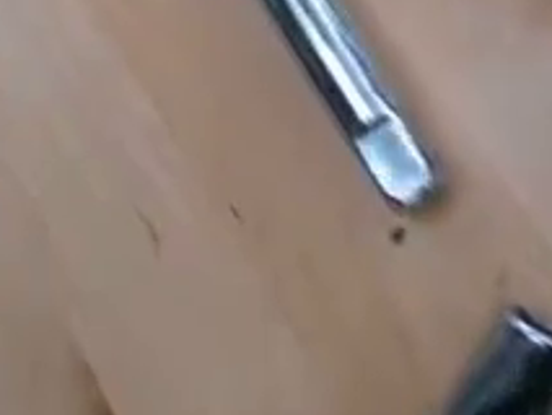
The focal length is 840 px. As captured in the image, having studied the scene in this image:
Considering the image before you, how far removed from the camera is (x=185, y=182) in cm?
16.4

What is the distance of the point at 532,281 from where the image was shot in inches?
5.14

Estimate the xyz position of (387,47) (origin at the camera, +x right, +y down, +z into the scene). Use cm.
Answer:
(1.8, -2.6, 14.6)

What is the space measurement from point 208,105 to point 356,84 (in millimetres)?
32

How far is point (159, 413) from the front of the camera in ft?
0.530

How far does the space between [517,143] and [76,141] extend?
3.57 inches

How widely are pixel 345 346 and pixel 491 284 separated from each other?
2.6 cm

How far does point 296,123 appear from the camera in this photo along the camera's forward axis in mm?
153

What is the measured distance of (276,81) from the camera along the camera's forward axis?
0.512 ft

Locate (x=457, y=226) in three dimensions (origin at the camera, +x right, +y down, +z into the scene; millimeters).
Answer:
(28, 3, 137)

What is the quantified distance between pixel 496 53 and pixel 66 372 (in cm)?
10.5

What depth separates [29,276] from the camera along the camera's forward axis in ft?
0.599

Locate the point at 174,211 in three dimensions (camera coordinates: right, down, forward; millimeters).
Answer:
(-20, 1, 165)

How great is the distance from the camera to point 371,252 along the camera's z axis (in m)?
0.143

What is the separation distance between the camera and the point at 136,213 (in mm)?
169

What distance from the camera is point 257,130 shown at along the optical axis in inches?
6.18
